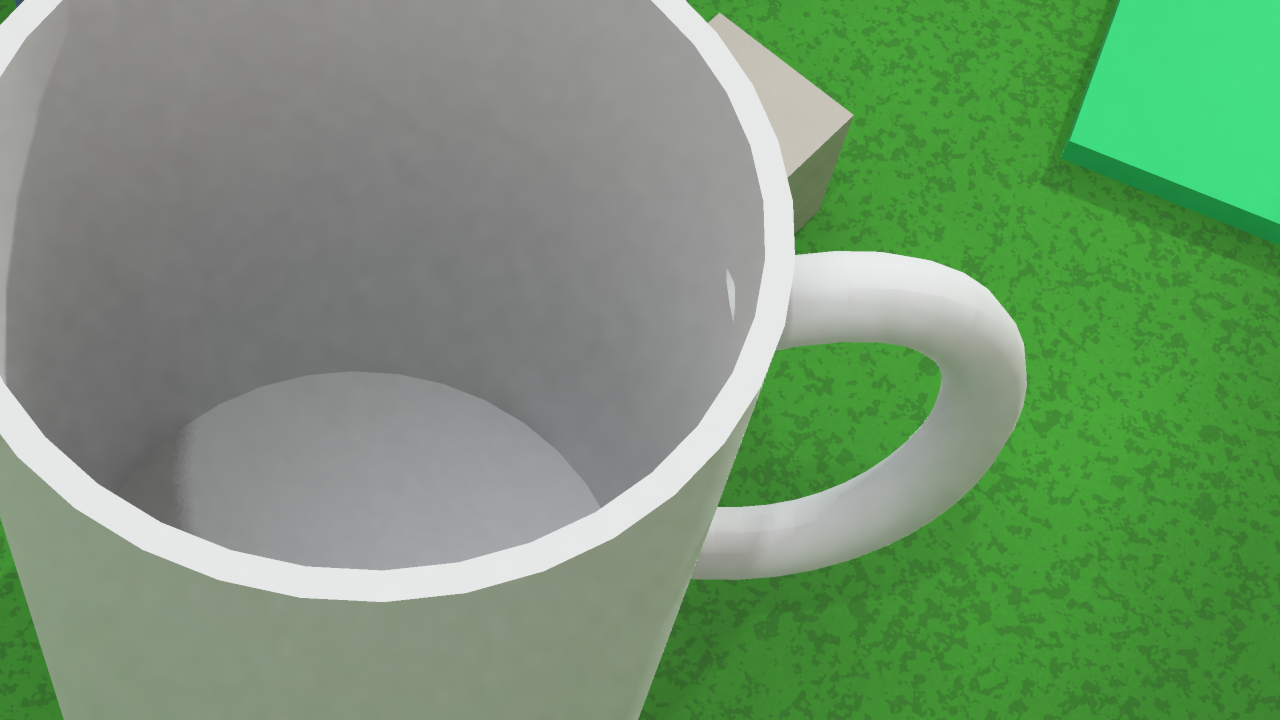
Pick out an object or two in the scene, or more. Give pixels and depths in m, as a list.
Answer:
- mug (417,353): 0.313 m

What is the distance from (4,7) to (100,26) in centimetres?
13.3

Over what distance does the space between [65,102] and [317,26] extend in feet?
0.10

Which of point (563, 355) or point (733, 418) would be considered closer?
point (733, 418)

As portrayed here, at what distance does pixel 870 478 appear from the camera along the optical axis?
27.8 cm

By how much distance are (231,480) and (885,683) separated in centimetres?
9.8

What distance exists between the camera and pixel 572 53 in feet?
0.79

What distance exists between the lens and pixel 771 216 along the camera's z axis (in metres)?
0.21

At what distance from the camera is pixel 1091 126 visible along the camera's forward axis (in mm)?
357

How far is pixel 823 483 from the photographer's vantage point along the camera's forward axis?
32.4 centimetres

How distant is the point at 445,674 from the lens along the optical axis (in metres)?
0.21

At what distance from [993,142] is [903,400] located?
2.09 inches

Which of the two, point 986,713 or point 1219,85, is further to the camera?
point 1219,85

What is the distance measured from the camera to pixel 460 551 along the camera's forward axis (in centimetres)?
30.7

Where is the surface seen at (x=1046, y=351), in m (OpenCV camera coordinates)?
(0.064, -0.001, 0.341)

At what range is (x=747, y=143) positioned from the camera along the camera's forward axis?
0.717 ft

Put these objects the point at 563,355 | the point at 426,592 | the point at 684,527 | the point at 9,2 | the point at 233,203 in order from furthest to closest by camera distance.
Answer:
the point at 9,2 → the point at 563,355 → the point at 233,203 → the point at 684,527 → the point at 426,592

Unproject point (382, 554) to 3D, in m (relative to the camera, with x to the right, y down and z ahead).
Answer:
(-0.036, 0.028, 0.305)
